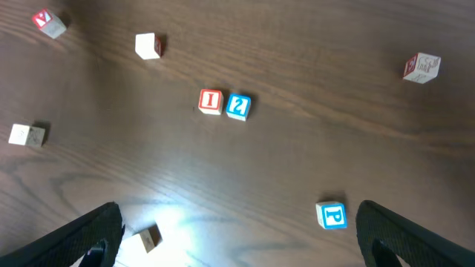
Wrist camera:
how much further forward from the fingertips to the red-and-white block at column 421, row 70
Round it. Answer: About 27 cm.
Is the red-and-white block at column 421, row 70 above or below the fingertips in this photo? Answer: The red-and-white block at column 421, row 70 appears above the fingertips in the photo.
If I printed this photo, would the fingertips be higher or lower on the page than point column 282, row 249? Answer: In the photo, the fingertips appear higher than point column 282, row 249.
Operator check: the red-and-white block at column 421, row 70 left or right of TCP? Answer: The red-and-white block at column 421, row 70? right.
